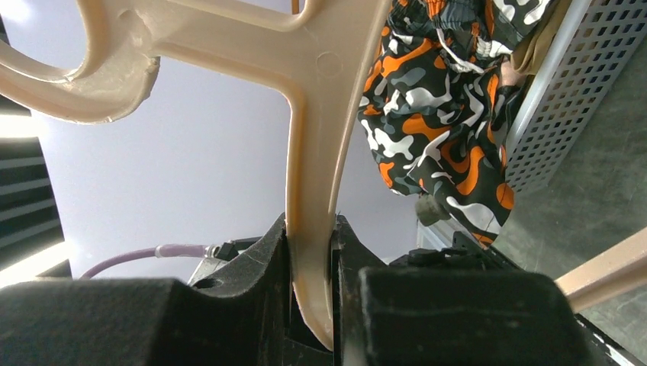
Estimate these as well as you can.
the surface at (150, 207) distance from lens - 728 millimetres
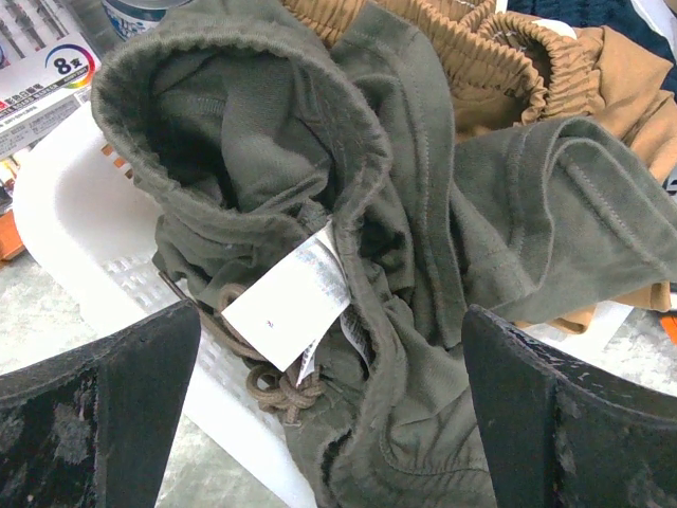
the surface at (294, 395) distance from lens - 206 millimetres
